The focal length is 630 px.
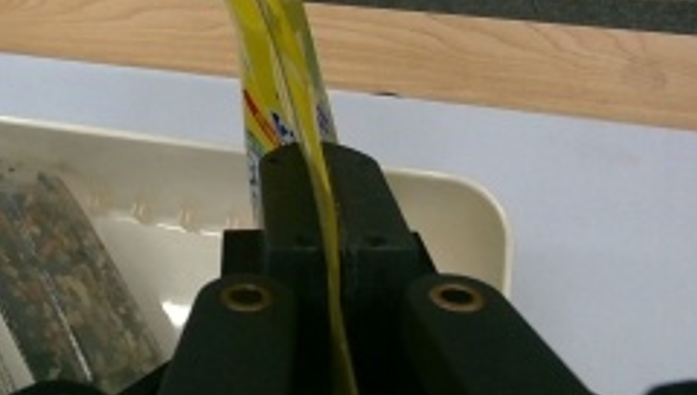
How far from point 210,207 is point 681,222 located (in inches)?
9.17

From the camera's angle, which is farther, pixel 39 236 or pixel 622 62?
pixel 622 62

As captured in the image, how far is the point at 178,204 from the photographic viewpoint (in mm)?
309

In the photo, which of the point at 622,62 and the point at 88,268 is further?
the point at 622,62

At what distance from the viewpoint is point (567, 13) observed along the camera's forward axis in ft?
3.673

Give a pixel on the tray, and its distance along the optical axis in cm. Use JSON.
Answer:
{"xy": [471, 204], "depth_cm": 25.0}

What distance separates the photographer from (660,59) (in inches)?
15.47

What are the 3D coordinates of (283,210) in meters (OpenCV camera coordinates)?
(-0.010, 0.002, 0.090)

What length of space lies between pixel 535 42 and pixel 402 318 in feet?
1.161

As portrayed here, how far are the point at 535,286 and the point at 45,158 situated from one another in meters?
0.243

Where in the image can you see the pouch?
[268,10]

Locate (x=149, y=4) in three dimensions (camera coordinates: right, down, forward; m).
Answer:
(-0.133, -0.130, 0.401)

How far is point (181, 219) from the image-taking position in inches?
12.59

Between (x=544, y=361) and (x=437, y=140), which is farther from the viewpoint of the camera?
(x=437, y=140)

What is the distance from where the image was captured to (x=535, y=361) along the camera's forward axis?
2.56 inches

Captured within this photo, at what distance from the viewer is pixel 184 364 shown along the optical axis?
61 millimetres

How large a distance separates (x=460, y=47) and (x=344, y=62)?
0.071 m

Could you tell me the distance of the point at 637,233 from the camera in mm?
336

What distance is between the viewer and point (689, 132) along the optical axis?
0.355 metres
